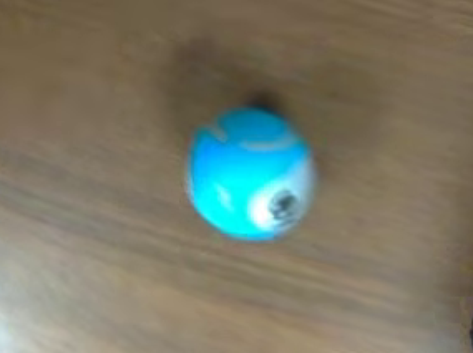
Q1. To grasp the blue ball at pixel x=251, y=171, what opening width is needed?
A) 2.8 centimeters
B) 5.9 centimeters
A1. B

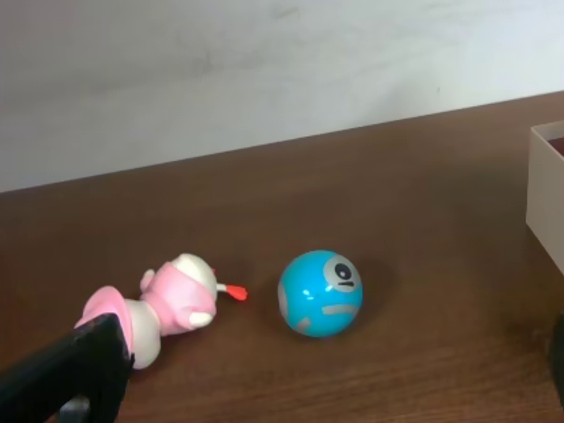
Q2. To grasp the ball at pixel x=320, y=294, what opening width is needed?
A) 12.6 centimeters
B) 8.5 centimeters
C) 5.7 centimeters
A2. C

